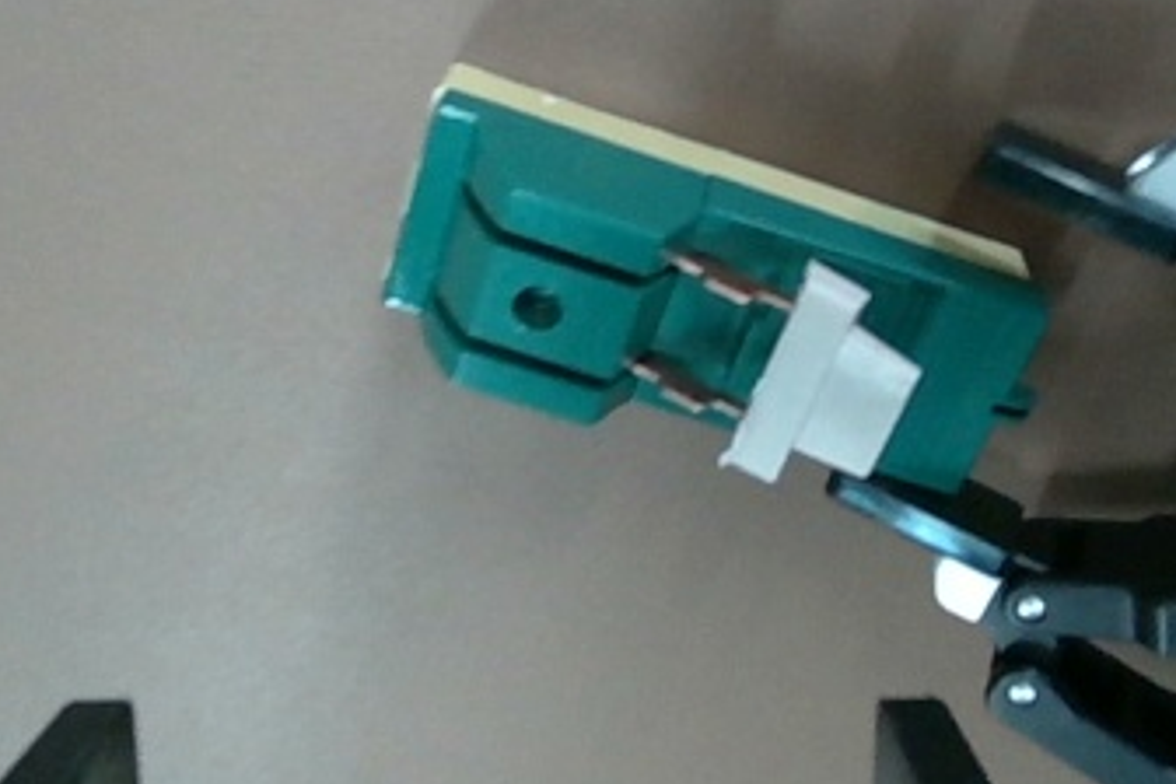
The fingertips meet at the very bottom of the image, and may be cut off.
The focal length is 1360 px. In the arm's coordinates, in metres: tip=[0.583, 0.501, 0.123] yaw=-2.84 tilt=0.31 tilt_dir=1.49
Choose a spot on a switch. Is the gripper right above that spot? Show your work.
Switch: pixel (670, 306)
Spot straight below the gripper: (578, 416)
Error right in the picture ≈ 0.015 m
Error up in the picture ≈ 0.014 m
Picture right, in the arm's axes = (cos(yaw), sin(yaw)) = (cos(-2.84), sin(-2.84)) = (-0.955, -0.297)
Picture up, in the arm's axes = (-sin(yaw), cos(yaw)) = (0.297, -0.955)
Move = error right × picture right + error up × picture up = 0.015 × (-0.955, -0.297) + 0.014 × (0.297, -0.955) = (-0.010, -0.018) m
New position = tip + move = (0.583, 0.501) + (-0.010, -0.018) = (0.573, 0.483) m
Length of the move = √((-0.010)² + (-0.018)²) = 0.021 m
Lined up (within 0.02 m)? 0.021 ≥ 0.02, so no
